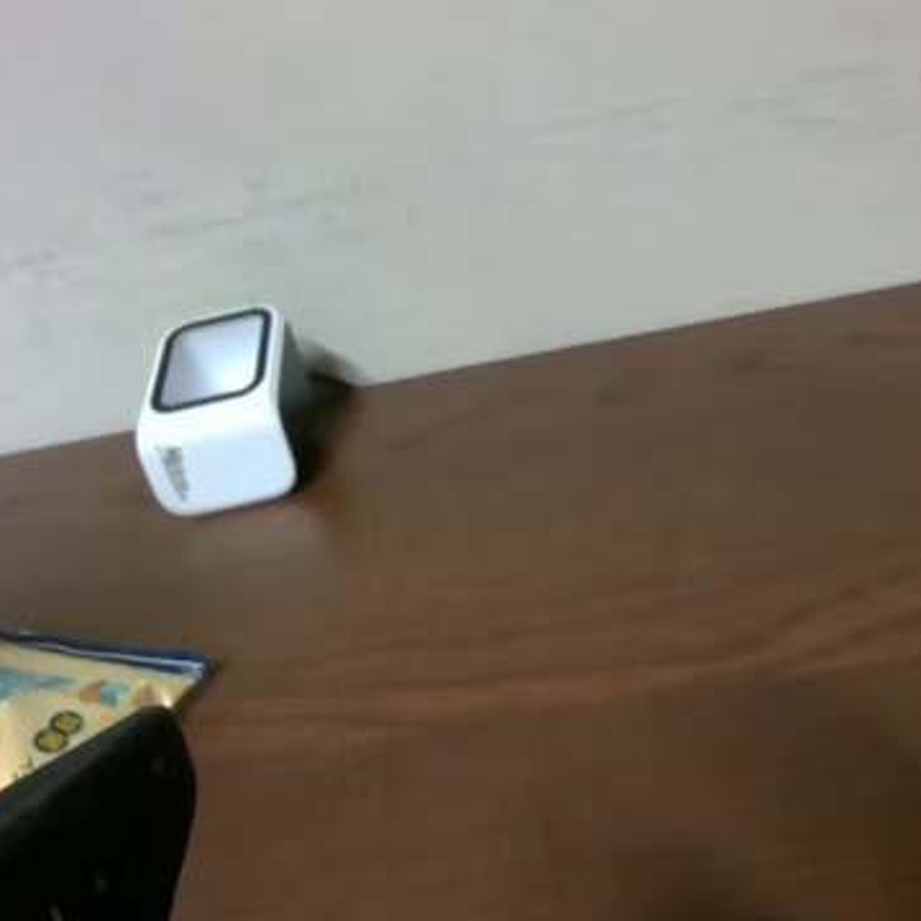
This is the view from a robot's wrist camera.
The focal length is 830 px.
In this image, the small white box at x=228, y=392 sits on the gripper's left.
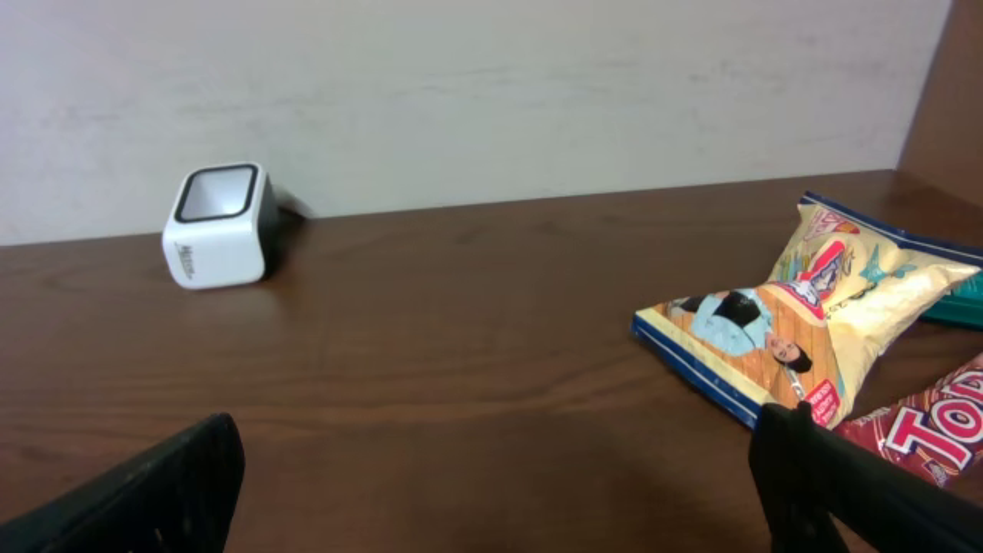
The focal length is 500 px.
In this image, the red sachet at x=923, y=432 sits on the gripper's right.
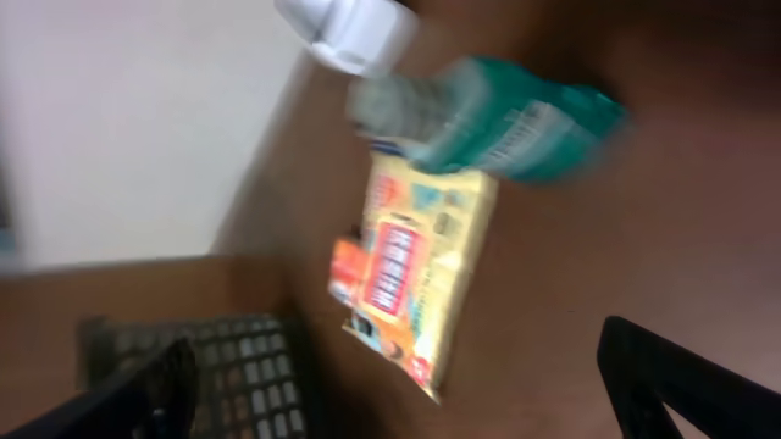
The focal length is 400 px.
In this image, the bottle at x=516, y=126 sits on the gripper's right.
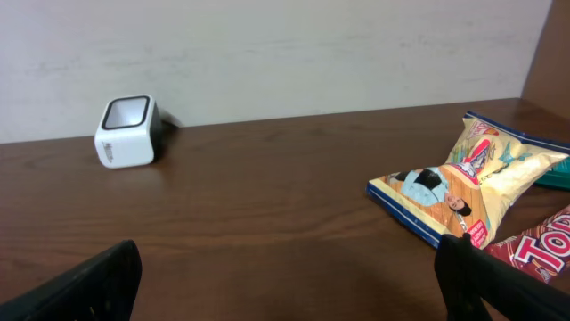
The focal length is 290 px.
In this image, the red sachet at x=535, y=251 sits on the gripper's right.
